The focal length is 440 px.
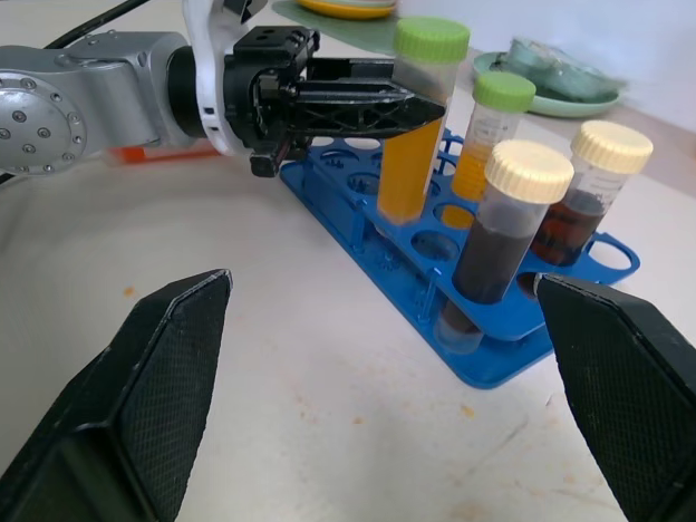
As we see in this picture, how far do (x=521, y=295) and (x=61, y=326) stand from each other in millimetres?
243

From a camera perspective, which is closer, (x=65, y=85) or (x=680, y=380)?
(x=680, y=380)

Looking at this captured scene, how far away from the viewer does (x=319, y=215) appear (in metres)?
0.325

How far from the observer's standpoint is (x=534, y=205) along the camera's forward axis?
17.9 cm

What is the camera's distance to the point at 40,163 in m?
0.228

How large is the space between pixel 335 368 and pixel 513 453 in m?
0.096

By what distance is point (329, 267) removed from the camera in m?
0.295

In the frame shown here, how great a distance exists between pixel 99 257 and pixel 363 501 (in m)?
0.213

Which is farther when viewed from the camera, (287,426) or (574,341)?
(287,426)

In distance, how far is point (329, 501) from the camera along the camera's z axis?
0.185 m

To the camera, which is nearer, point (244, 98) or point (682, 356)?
point (682, 356)

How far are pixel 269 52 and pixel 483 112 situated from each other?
122 mm

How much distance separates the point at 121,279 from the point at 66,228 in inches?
2.63

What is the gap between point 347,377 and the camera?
232 millimetres

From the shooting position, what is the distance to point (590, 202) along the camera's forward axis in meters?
0.220

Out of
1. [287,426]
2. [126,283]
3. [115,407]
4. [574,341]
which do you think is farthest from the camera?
[126,283]

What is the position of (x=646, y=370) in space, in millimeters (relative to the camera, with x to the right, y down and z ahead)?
(45, 16, 66)

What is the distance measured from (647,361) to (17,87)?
0.264 meters

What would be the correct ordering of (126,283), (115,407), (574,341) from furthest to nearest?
(126,283), (574,341), (115,407)

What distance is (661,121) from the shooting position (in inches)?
21.80

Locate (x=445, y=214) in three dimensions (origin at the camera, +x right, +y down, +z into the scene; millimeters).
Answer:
(62, -29, 283)

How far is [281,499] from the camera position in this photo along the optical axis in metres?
0.183

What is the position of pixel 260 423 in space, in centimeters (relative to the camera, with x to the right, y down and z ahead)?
(-4.1, 7.7, 20.7)
